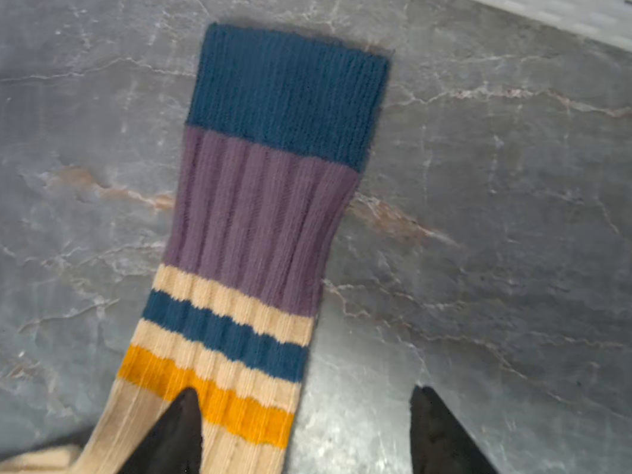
[INFO] direct distance the spot at (631,285)–the spot at (277,342) (inches): 5
[INFO] the spot at (258,459) camera distance (inches): 6
[INFO] the spot at (98,124) z distance from camera (inches): 7
[INFO] sensor-to-spot at (190,305) distance (inches): 6
[INFO] the spot at (631,285) camera distance (inches): 5
[INFO] which nearer the spot at (181,88) or the spot at (602,417): spot at (602,417)
[INFO] d(the spot at (181,88), the spot at (190,305)) (inches): 3
